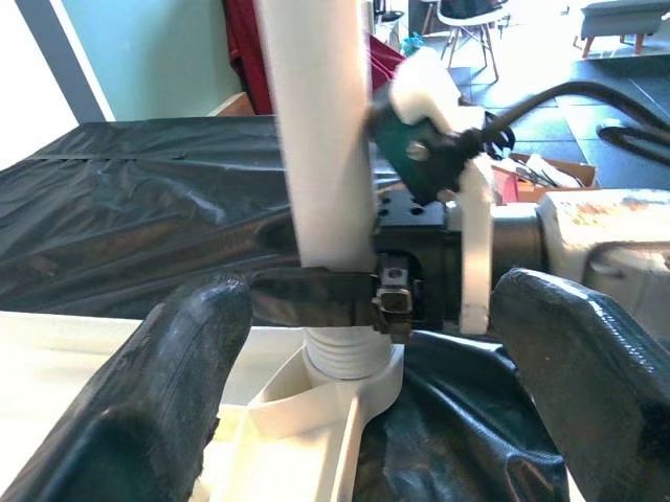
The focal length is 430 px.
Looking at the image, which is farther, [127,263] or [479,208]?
[127,263]

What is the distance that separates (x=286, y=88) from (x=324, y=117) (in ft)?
0.052

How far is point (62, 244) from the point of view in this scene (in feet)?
1.525

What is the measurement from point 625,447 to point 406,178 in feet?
0.334

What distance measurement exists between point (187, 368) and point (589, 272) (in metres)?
0.139

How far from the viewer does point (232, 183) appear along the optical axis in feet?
1.701

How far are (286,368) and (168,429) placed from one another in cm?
15.4

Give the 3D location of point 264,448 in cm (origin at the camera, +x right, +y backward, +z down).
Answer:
(-3.7, -20.5, 9.7)

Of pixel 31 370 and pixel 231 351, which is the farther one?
pixel 31 370

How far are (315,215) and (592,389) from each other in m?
0.113

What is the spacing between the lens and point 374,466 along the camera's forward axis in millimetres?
201

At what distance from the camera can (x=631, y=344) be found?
0.209 feet

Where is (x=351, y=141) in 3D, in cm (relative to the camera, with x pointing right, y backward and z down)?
(0.4, -15.1, -3.9)

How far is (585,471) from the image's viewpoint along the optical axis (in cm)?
7.0

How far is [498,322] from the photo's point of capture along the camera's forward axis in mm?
100

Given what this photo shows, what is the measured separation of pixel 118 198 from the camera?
0.540 m

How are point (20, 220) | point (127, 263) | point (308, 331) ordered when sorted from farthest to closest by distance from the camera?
point (20, 220), point (127, 263), point (308, 331)

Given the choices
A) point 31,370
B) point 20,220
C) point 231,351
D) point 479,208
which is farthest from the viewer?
point 20,220

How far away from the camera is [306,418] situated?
207 millimetres

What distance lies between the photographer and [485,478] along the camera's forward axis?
19.6 centimetres

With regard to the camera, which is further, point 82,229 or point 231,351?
point 82,229

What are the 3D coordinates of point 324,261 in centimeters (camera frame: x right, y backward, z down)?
(-0.7, -17.1, 0.5)

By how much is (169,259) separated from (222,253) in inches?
2.09
